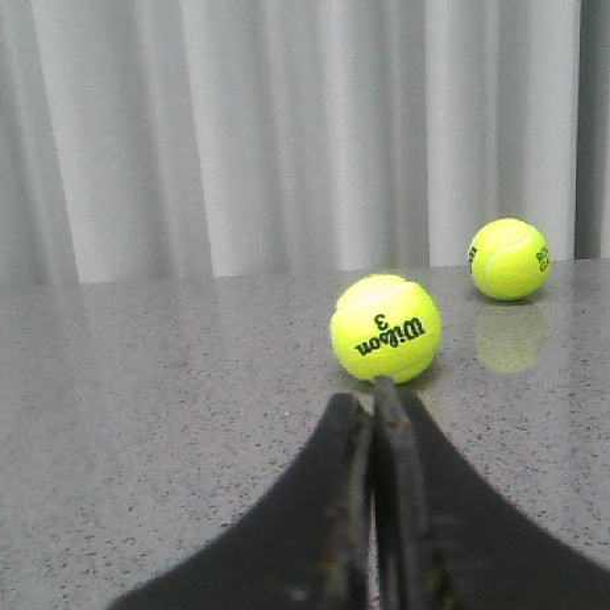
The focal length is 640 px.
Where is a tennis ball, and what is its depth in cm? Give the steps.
Position in the image: (385, 322)
Opposite edges: (330, 328), (440, 328)
Size in pixels = 440 - 330 = 110 px
Real size: about 6.7 cm
Distance = focal length * real size / size in pixels = 640 * 6.7 / 110 = 39.0 cm
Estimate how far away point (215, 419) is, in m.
0.37
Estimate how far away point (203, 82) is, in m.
0.63
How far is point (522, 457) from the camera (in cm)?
31.5
